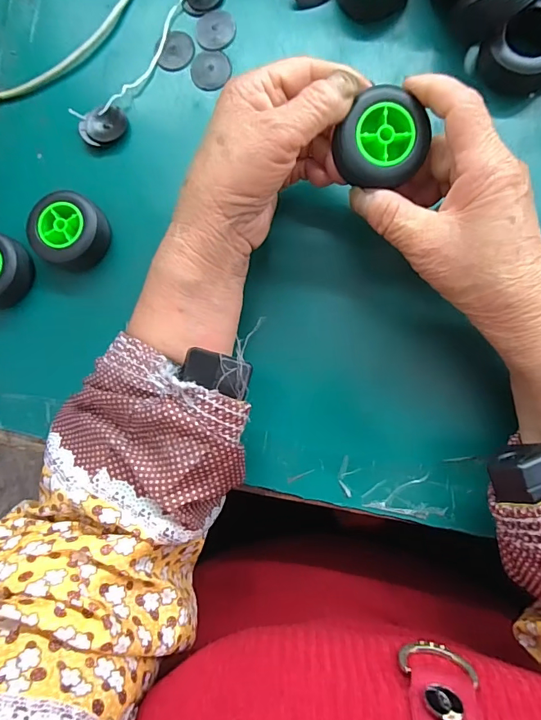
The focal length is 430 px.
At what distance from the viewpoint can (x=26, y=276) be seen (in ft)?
0.953

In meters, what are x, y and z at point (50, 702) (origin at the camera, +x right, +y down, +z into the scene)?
(-0.077, 0.120, 0.150)

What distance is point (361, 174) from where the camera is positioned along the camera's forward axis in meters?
0.226

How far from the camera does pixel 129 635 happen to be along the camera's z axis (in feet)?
0.601

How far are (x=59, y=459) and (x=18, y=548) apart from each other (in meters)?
0.044

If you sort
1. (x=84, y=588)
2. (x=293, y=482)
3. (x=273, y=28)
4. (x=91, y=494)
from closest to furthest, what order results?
(x=84, y=588) < (x=91, y=494) < (x=293, y=482) < (x=273, y=28)

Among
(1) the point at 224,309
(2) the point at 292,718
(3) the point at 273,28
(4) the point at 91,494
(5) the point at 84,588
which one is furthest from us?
(3) the point at 273,28

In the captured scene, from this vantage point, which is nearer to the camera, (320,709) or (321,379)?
(320,709)

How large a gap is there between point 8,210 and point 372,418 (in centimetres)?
29.1

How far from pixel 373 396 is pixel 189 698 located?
179 mm

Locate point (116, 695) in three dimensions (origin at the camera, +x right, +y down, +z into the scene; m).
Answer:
(-0.061, 0.133, 0.171)

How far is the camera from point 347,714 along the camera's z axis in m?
0.163

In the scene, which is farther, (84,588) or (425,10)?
(425,10)

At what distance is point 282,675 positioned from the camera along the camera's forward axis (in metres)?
0.175

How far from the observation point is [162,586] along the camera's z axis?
0.209 m

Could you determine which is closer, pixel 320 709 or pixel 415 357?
pixel 320 709

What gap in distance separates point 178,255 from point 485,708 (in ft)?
0.771

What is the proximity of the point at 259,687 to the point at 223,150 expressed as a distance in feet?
0.761

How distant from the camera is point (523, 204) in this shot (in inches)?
7.74

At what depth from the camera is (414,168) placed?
8.95 inches

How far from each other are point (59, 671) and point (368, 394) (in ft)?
0.667

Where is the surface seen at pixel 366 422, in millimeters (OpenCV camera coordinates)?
(61, 39, 270)

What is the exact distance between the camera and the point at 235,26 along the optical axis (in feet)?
0.982
